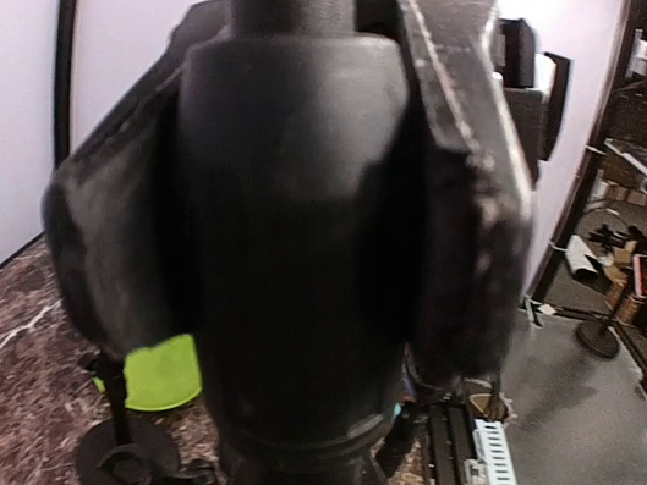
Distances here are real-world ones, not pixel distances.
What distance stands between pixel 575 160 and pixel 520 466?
54.2 centimetres

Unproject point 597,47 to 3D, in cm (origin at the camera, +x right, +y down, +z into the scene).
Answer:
(49.8, -34.6, 58.8)

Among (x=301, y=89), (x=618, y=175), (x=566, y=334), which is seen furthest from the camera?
(x=566, y=334)

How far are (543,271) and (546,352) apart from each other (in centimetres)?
17.0

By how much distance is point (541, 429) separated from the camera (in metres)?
0.52

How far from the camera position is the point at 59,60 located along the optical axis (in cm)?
64.1

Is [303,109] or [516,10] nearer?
[303,109]

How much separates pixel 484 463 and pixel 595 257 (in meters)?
3.70

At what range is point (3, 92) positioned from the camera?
1.710 feet

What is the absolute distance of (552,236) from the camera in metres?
0.75

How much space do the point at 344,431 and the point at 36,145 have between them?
0.84 m

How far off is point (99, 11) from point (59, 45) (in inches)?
4.07

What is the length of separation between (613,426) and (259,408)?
0.74 meters

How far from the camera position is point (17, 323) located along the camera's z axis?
0.49 m

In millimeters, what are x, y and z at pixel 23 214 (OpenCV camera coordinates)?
(-571, -53, 658)

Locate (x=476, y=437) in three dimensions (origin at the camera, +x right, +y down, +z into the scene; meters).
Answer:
(0.205, 0.258, 0.492)

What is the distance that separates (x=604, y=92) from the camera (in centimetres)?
61.6

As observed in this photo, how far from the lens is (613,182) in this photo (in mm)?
684

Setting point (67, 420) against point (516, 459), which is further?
point (516, 459)

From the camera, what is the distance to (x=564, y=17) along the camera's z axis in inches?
22.61

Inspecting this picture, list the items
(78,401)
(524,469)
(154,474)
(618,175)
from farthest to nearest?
(618,175) > (524,469) > (78,401) > (154,474)

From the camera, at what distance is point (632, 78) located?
57.7 cm

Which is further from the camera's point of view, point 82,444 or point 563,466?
point 563,466
